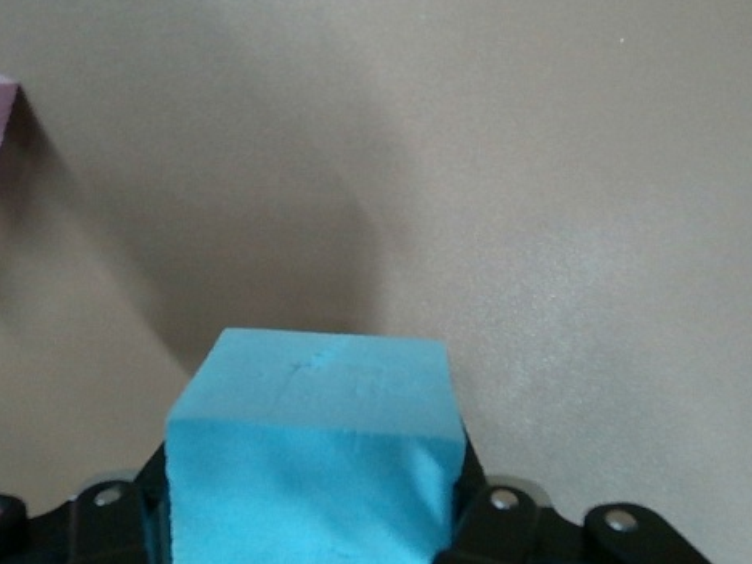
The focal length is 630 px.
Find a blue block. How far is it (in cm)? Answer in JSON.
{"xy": [315, 444], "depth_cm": 12.0}
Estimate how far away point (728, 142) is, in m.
0.209
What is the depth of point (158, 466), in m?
0.128
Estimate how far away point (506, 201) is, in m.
0.213
